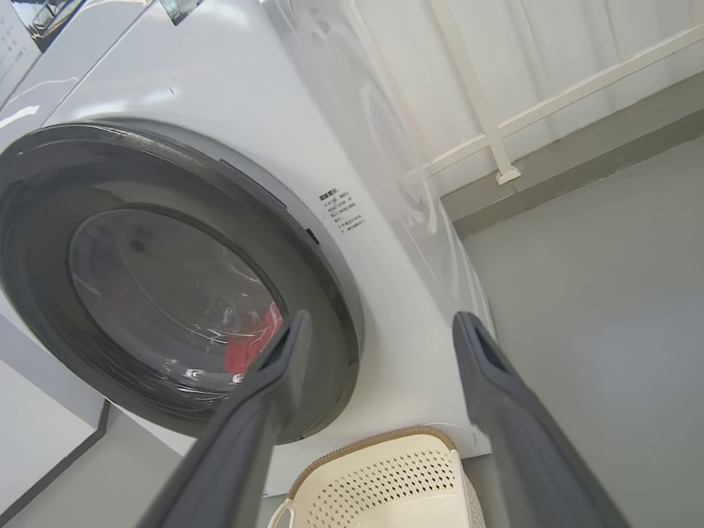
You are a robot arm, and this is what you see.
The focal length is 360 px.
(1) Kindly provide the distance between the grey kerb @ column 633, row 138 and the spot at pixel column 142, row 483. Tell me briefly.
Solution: Estimated: 180.0 cm.
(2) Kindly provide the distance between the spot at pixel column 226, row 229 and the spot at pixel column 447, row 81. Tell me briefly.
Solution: Estimated: 109.0 cm.
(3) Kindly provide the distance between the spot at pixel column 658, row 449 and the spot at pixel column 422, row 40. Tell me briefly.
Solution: Estimated: 121.0 cm.
